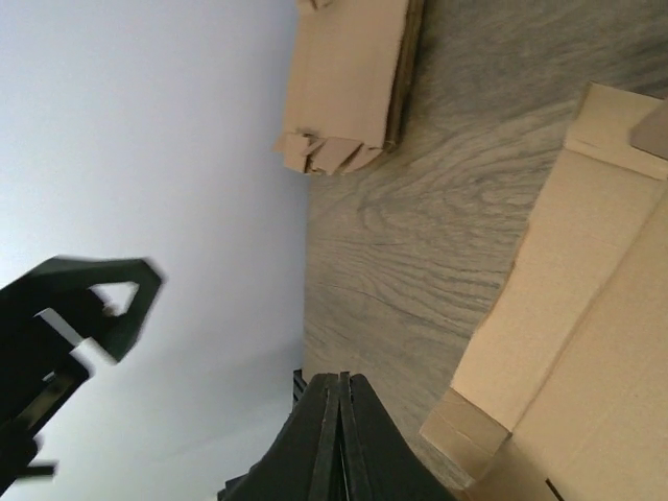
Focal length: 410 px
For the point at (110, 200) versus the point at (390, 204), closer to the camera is the point at (390, 204).
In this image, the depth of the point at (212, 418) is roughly 0.706 metres.
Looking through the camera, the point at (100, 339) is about 0.221 metres away.
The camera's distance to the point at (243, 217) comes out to 0.704 metres.
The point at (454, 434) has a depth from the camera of 0.277 metres.
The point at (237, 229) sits 0.702 metres from the camera.
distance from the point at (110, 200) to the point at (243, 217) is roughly 0.207 metres
